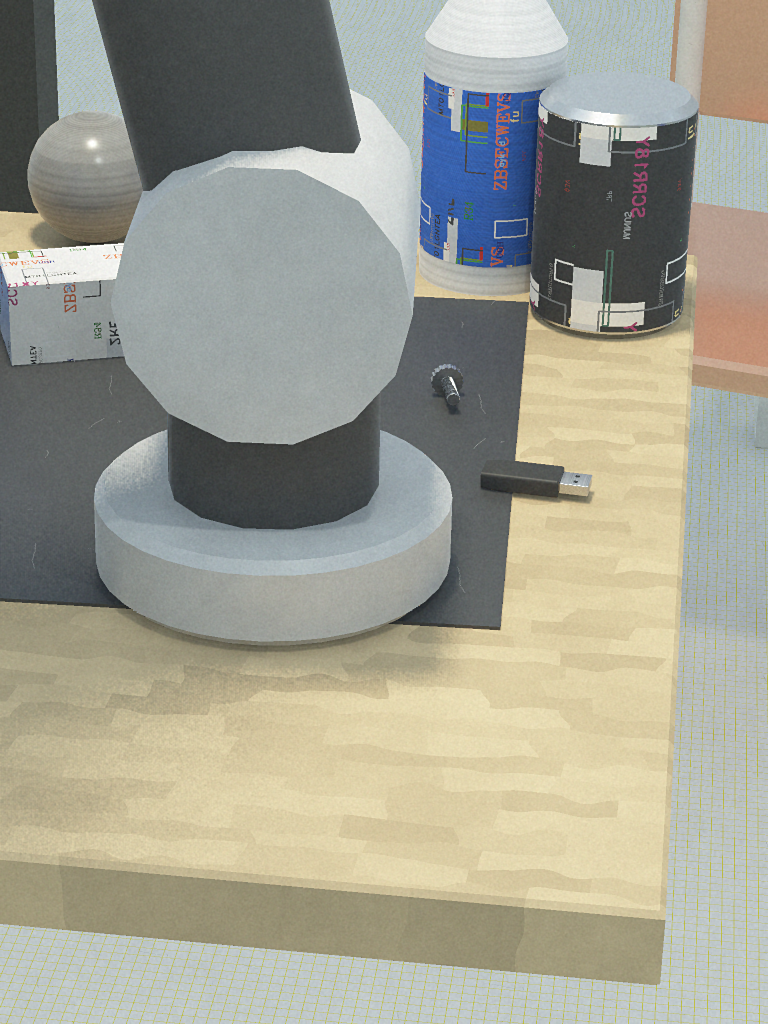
depth reading for the bolt at (447, 382) (cm)	112
the ball at (85, 177) camera distance (cm)	125
direct distance the can at (612, 204)–the ball at (85, 177) (cm)	27
farther object (the can at (612, 204) | point (364, 89))	point (364, 89)
the plug at (533, 479) depth from viewpoint (cm)	104
point (727, 644) distance from lens (cm)	278
point (756, 202) depth (cm)	408
